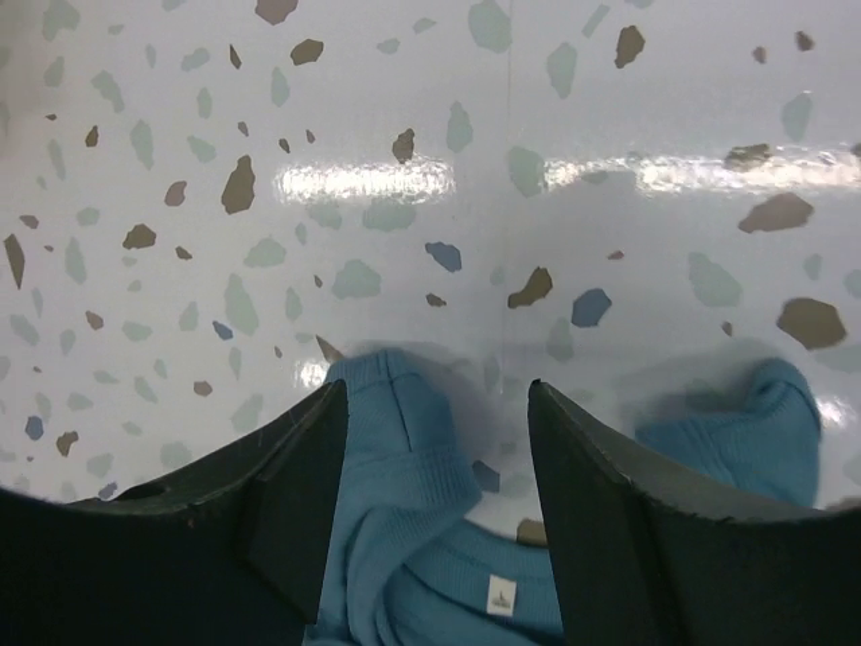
Along the horizontal axis, is the small white tag to the left of the gripper? no
Answer right or left: which side of the gripper is the cloth @ (410, 568) on in the image? left
